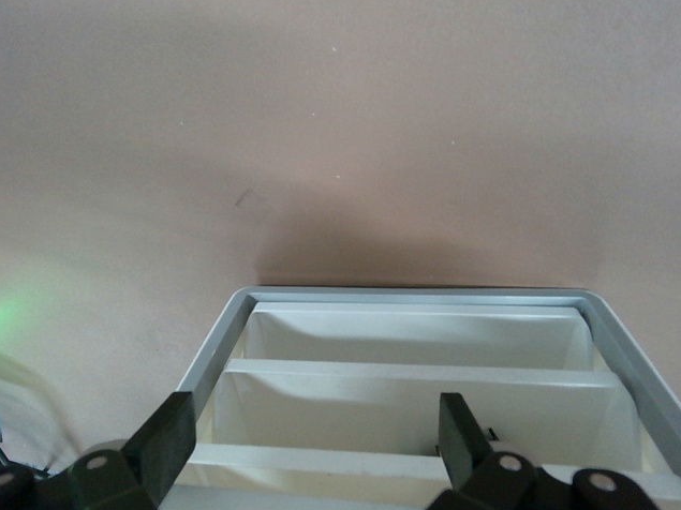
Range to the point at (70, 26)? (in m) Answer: 0.274m
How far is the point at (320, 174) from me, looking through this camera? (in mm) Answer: 298mm
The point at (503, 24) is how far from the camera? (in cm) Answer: 23.6cm
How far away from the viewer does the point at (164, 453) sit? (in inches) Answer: 5.0in
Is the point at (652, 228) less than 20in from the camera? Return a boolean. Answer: true
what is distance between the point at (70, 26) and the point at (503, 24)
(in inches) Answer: 10.8in
